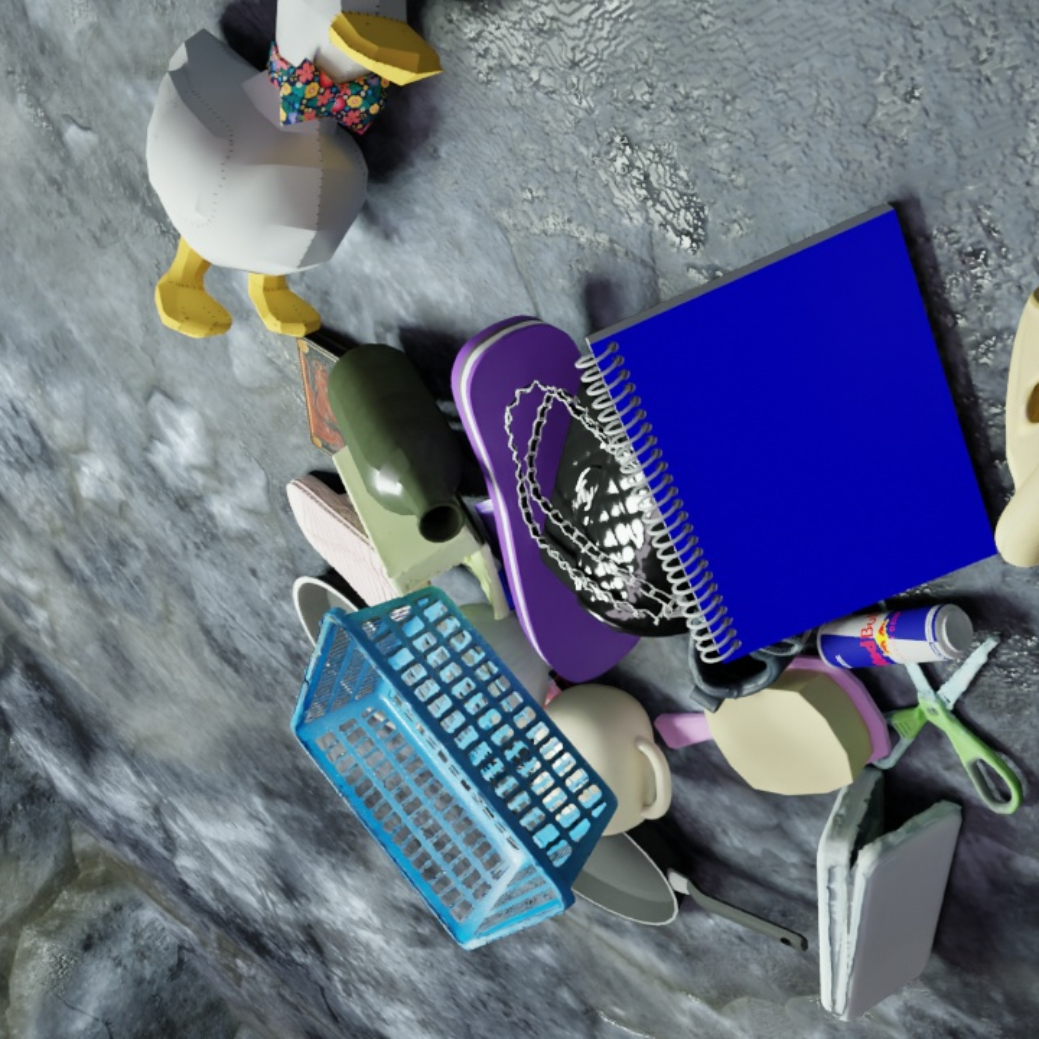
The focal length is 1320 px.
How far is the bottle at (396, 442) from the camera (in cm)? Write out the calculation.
Endpoints: (356, 346), (448, 539)
Actual size ≈ 14.9 cm
Size in pixels = √((448 − 356)² + (539 − 346)²) = 214 px
Depth = focal length × actual size / size in pixels = 1320 × 14.9 / 214 = 91.9 cm
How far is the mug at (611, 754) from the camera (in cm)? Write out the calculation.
Endpoints: (583, 684), (647, 819)
Actual size ≈ 12.0 cm
Size in pixels = √((647 − 583)² + (819 − 684)²) = 149 px
Depth = focal length × actual size / size in pixels = 1320 × 12.0 / 149 = 106.3 cm
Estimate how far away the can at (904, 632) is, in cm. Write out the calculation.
Endpoints: (816, 645), (973, 629)
Actual size ≈ 9.6 cm
Size in pixels = √((973 − 816)² + (645 − 629)²) = 158 px
Depth = focal length × actual size / size in pixels = 1320 × 9.6 / 158 = 80.2 cm
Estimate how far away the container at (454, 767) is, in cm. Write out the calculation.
Endpoints: (328, 611), (567, 907)
Actual size ≈ 30.1 cm
Size in pixels = √((567 − 328)² + (907 − 611)²) = 380 px
Depth = focal length × actual size / size in pixels = 1320 × 30.1 / 380 = 104.6 cm
